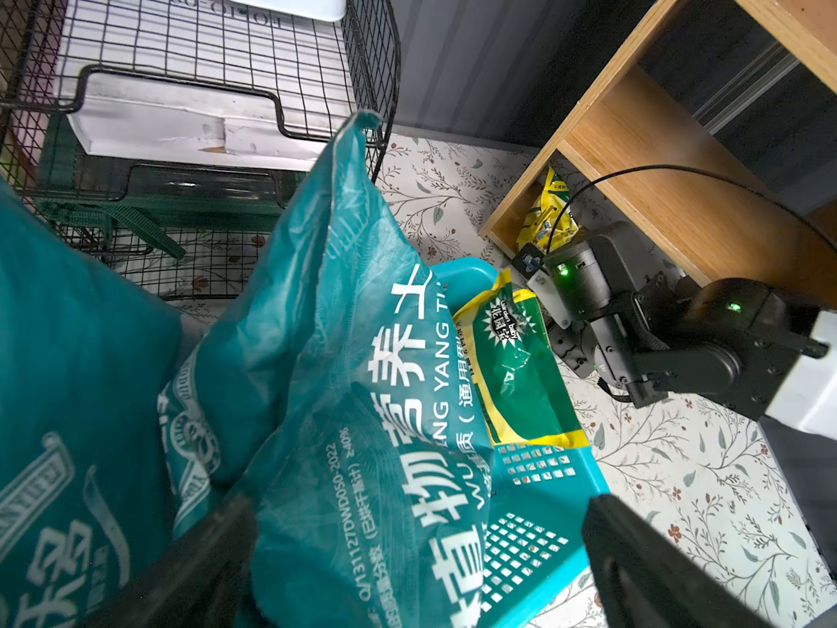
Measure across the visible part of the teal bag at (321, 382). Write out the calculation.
Physical span ≈ 14.1 cm
Edges: (159, 406), (466, 362)
Apparent span = √((466 - 159)² + (406 - 362)²) = 310 px
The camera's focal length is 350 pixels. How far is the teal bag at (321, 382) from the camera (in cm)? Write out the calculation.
Distance = focal length × physical span / apparent span = 350 × 14.1 / 310 = 15.9 cm
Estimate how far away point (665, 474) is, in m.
0.461
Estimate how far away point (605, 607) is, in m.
0.085
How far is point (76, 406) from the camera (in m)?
0.095
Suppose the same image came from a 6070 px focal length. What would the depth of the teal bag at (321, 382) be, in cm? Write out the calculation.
Distance = focal length × physical span / apparent span = 6070 × 14.1 / 310 = 276.1 cm
